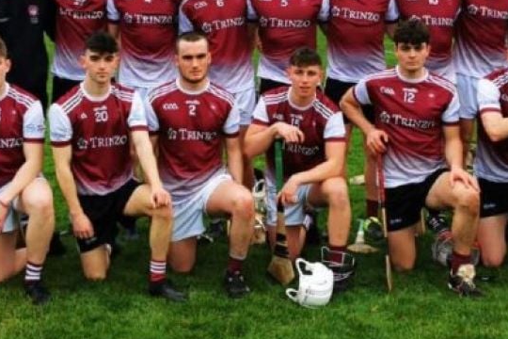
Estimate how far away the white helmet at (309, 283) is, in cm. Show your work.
Endpoints: (320, 262), (304, 307)
Real size ≈ 28.0 cm
Apparent size = √((320 − 304)² + (307 − 262)²) = 48 px
Focal length ≈ 740 px
Depth = focal length × real size ÷ apparent size = 740 × 28.0 ÷ 48 = 431.7 cm
